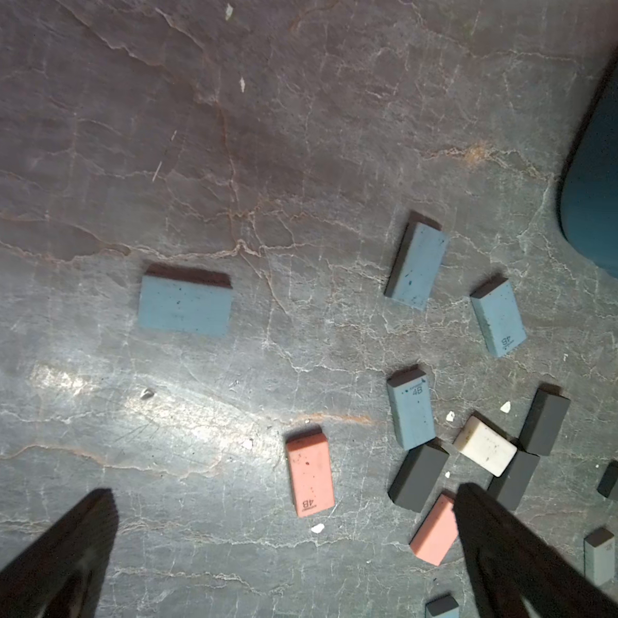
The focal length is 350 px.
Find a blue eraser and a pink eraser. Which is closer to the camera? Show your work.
Blue eraser: at (185, 305), depth ≈ 17.4 cm
Pink eraser: at (311, 475), depth ≈ 21.2 cm
Depths: 17.4 < 21.2
Answer: blue eraser
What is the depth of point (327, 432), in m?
0.221
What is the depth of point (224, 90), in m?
0.169
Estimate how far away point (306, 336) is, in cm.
20.5
